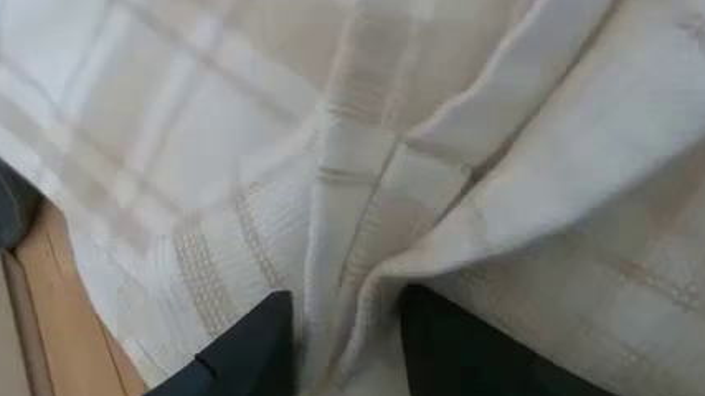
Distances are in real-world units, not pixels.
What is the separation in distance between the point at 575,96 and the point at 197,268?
8.5cm

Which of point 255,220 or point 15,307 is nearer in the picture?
point 255,220

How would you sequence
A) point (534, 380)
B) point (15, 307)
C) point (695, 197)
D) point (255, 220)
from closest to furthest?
point (534, 380) → point (695, 197) → point (255, 220) → point (15, 307)

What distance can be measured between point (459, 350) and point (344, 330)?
31 mm

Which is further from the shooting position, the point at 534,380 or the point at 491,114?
the point at 491,114

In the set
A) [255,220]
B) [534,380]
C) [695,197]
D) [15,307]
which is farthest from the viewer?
[15,307]

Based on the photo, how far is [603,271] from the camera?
91mm

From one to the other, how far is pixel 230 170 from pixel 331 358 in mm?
50

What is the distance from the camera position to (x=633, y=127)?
86 millimetres

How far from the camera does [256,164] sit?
12.1cm

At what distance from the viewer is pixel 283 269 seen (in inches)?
4.34

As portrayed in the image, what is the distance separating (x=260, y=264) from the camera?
0.370 feet

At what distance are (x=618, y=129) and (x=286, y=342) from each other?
61 millimetres

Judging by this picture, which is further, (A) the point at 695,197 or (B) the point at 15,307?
(B) the point at 15,307

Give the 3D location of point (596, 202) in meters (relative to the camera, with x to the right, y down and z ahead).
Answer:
(0.038, 0.001, 0.087)

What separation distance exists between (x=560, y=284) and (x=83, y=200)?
0.126 meters

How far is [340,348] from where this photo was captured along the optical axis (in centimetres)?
10.3

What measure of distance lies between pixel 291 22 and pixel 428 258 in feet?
0.217

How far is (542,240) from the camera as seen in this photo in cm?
9.4

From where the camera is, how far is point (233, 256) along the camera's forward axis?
0.116m

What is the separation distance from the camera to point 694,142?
84 millimetres

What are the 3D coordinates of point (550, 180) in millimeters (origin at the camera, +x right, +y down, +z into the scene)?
(32, -3, 91)

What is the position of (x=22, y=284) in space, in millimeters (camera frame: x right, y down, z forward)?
(-155, 41, 236)
